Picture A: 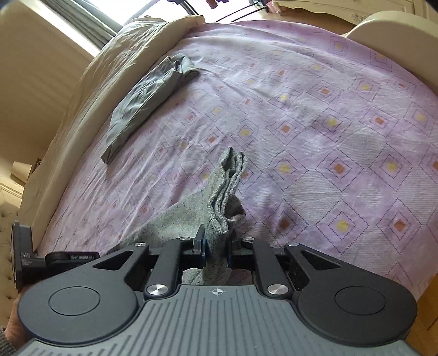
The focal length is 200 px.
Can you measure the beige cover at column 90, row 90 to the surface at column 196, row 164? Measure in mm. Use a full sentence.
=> Measured point to point, the beige cover at column 90, row 90 and the surface at column 196, row 164 are 1093 mm apart.
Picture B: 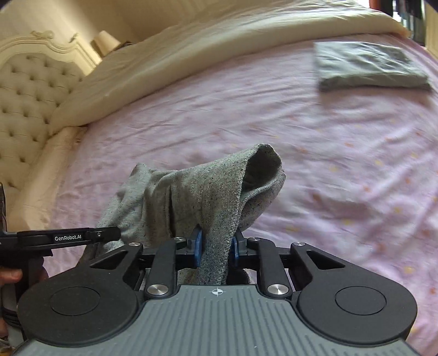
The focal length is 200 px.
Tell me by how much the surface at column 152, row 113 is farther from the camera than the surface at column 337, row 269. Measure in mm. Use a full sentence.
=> Relative to the camera, the surface at column 152, row 113 is deeper than the surface at column 337, row 269 by 558 mm.
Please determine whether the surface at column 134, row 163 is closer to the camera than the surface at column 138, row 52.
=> Yep.
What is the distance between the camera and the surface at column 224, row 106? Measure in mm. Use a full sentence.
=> The depth at the surface at column 224, row 106 is 472 mm.
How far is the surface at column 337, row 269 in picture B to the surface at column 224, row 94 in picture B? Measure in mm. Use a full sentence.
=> The direct distance between the surface at column 337, row 269 in picture B and the surface at column 224, row 94 in picture B works out to 519 mm.
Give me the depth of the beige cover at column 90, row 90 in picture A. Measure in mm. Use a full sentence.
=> The z-distance from the camera to the beige cover at column 90, row 90 in picture A is 946 mm.
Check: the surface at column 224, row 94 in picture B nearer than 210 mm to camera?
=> Nope.
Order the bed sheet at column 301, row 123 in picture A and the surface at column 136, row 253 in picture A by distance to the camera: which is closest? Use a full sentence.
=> Out of the bed sheet at column 301, row 123 in picture A and the surface at column 136, row 253 in picture A, closest to the camera is the surface at column 136, row 253 in picture A.
